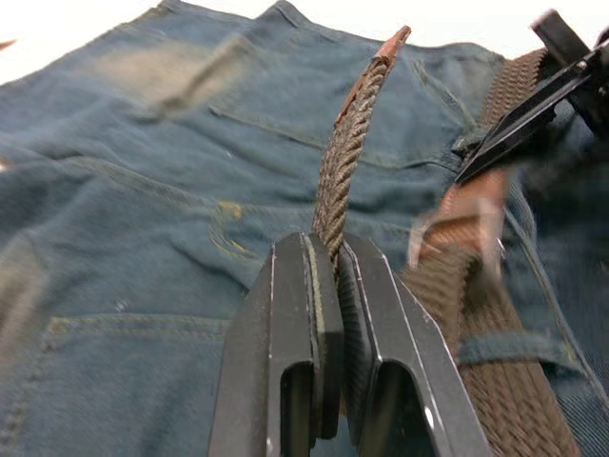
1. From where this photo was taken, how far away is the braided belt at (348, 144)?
Approximately 3.8 in.
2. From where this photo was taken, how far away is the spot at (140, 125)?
Approximately 12.1 in.
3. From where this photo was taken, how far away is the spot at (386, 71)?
Approximately 4.4 in.
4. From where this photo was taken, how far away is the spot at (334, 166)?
Approximately 3.9 in.
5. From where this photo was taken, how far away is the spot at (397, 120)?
Approximately 11.5 in.
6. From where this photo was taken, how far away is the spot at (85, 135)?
Approximately 11.6 in.
